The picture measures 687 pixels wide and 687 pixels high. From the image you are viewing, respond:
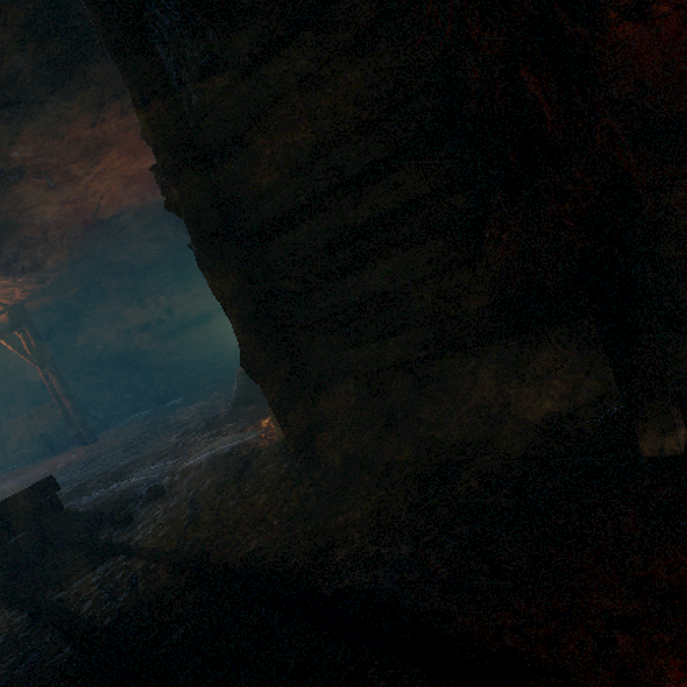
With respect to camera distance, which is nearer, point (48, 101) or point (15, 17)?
point (15, 17)

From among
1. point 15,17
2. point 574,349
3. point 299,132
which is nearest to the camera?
point 574,349

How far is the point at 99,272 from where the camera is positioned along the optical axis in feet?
59.2

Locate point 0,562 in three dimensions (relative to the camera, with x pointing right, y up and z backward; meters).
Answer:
(-3.56, -2.30, -5.30)

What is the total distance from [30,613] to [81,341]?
67.7 feet

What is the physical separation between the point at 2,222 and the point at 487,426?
32.8ft

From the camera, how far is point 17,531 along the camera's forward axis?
548cm

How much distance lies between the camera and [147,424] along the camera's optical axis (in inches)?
584

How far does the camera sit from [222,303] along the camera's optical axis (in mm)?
4327

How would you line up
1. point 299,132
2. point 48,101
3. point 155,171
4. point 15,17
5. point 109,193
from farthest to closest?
point 109,193 → point 48,101 → point 15,17 → point 155,171 → point 299,132

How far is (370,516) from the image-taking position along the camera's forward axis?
3517 millimetres

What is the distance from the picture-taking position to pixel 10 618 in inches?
166

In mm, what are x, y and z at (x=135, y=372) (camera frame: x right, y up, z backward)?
(-8808, -1347, -22495)

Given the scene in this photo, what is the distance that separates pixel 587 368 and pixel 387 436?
159 centimetres

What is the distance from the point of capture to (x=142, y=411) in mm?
20493

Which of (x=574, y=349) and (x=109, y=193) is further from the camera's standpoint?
(x=109, y=193)

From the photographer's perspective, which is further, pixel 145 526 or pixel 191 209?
pixel 145 526

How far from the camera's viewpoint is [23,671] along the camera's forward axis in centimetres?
321

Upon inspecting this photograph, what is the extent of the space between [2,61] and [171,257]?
12975mm

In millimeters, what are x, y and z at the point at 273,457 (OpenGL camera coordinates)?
(-772, -1302, -5780)

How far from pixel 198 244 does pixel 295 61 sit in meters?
1.45

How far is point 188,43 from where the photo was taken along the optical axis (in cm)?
441

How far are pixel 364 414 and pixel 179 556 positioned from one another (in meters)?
1.77
